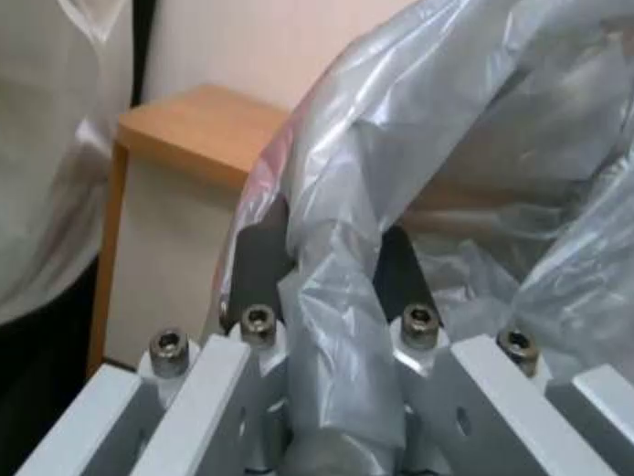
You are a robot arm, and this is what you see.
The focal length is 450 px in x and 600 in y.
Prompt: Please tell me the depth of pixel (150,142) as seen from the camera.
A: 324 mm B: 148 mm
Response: A

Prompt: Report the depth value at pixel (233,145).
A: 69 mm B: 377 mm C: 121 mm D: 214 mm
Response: B

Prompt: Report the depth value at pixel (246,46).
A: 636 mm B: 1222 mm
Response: A

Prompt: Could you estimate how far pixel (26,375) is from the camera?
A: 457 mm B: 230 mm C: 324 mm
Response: A

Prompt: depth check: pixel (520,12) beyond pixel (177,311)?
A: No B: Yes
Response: A

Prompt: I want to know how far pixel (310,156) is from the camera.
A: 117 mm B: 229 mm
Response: A

